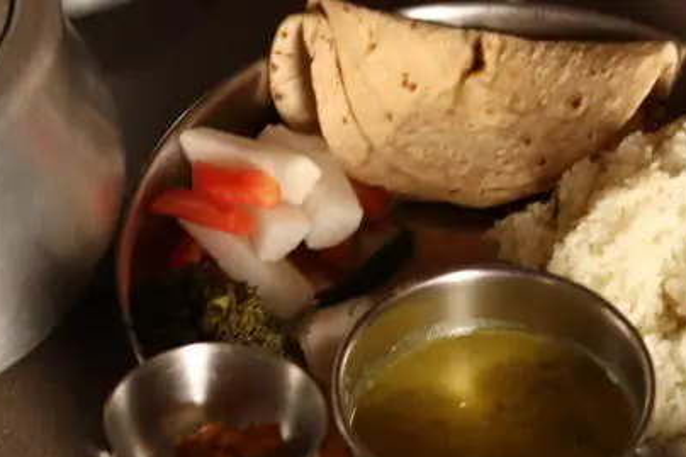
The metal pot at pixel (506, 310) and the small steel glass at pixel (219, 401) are twelve centimetres apart.
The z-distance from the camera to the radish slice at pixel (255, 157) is eighty-four centimetres.
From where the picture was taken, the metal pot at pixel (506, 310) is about eighty centimetres away.
